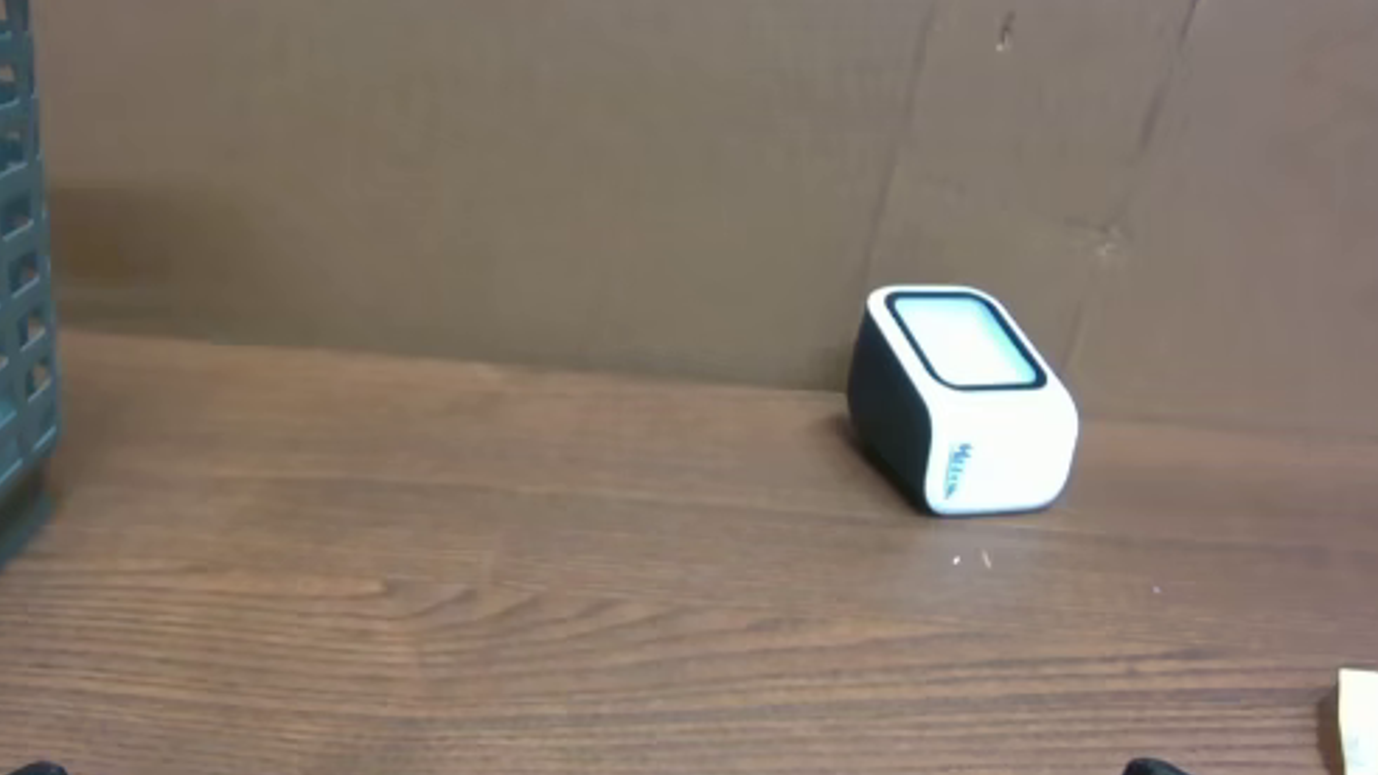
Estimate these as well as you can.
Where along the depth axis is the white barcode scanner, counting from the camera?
465 millimetres
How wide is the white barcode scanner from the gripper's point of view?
122 millimetres
